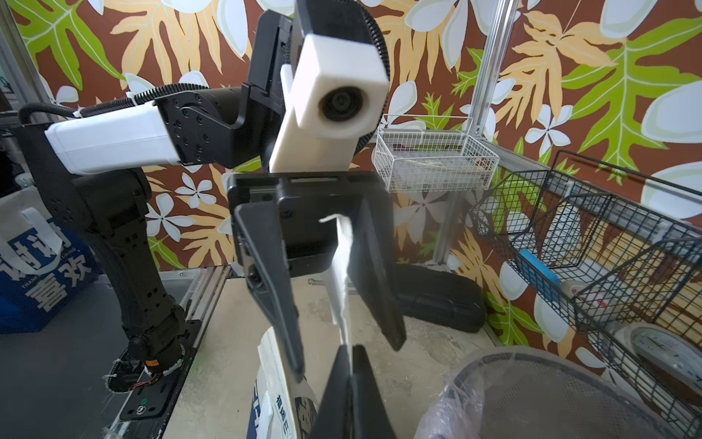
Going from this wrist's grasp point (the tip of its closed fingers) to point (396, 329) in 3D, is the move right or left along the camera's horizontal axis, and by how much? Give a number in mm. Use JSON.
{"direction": "right", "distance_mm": 23}

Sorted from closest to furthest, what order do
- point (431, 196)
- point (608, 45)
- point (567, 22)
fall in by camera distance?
1. point (608, 45)
2. point (567, 22)
3. point (431, 196)

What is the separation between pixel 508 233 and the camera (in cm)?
59.7

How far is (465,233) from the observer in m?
0.782

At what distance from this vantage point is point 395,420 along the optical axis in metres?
0.464

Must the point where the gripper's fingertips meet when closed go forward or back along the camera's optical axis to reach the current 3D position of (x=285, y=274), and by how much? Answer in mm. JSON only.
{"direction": "forward", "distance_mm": 22}

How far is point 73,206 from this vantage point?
0.998 feet

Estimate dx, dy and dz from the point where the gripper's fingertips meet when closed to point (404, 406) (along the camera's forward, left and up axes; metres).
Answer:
(0.388, -0.107, -0.293)

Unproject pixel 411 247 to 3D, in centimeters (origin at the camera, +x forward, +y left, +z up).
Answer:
(88.5, -22.4, -9.7)

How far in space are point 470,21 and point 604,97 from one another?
1.114 feet

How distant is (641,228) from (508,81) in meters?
0.406

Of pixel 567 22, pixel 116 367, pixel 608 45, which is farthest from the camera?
pixel 116 367

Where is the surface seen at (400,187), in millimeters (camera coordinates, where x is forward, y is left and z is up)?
(575, -119, 68)

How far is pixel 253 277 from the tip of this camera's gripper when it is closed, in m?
0.085

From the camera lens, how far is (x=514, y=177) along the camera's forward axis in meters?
0.568

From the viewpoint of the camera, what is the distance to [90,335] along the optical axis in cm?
57.3

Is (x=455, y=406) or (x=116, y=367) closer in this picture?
(x=455, y=406)

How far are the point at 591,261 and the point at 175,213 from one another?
94.0cm

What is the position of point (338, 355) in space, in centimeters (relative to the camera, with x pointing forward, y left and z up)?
(8.6, 0.4, -4.4)

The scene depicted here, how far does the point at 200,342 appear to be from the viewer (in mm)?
582

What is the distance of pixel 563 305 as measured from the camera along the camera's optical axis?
31.0cm

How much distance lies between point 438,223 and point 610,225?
18.71 inches

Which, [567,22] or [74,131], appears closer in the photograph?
[74,131]

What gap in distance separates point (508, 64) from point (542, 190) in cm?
31.3

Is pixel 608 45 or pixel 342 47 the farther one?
pixel 608 45

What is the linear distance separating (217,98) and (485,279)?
740mm

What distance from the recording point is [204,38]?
1.700ft
